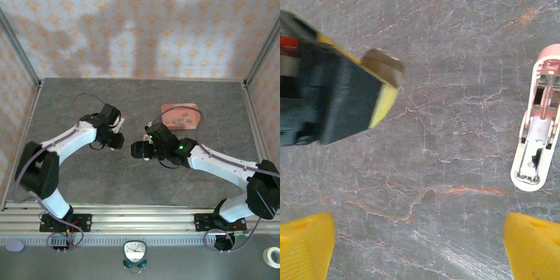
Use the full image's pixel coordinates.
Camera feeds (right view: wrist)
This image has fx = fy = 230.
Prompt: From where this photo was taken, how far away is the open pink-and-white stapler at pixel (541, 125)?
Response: Roughly 17.9 cm from the viewpoint.

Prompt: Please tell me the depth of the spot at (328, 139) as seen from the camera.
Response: That's 14.7 cm.

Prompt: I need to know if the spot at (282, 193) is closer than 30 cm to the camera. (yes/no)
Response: no

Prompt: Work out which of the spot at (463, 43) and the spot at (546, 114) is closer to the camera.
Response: The spot at (546, 114) is the nearer one.

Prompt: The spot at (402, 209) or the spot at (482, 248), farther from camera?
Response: Probably the spot at (402, 209).

